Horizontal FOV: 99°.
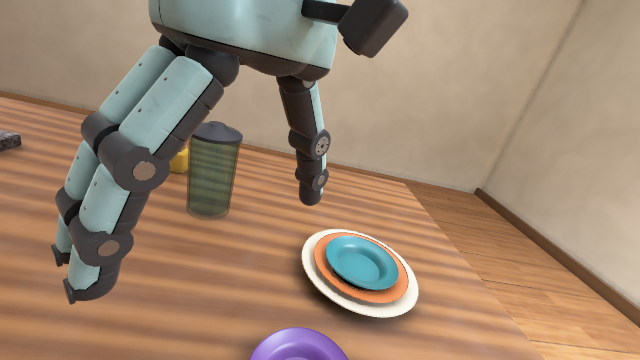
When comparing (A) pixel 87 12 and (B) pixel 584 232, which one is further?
(A) pixel 87 12

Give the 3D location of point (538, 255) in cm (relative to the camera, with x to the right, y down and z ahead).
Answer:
(183.2, 63.3, 230.6)

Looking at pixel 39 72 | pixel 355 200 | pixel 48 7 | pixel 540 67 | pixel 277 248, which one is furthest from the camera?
pixel 540 67

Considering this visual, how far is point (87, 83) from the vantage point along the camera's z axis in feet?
8.617

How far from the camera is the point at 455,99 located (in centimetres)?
291.0

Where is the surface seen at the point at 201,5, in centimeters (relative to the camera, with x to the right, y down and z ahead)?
(-5.0, -7.4, 11.6)

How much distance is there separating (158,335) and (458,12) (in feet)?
10.577

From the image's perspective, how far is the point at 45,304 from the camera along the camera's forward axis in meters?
0.257

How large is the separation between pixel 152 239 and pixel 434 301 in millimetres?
399

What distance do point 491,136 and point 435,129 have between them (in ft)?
2.206

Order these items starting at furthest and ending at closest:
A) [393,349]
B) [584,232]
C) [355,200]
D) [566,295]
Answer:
1. [584,232]
2. [566,295]
3. [355,200]
4. [393,349]

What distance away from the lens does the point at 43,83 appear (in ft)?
8.540

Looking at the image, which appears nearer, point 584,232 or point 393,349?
point 393,349

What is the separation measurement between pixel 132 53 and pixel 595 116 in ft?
13.437

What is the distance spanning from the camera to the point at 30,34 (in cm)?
243.5

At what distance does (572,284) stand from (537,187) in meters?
0.993

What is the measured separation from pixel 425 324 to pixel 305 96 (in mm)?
323

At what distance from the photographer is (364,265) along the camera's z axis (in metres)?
0.403

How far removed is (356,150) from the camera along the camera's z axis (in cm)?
307.8

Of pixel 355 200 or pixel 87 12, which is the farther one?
pixel 87 12

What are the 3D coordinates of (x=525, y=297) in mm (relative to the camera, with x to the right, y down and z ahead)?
(1289, 737, 1724)

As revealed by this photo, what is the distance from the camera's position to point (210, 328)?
10.87 inches

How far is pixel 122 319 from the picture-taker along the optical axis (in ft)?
0.862
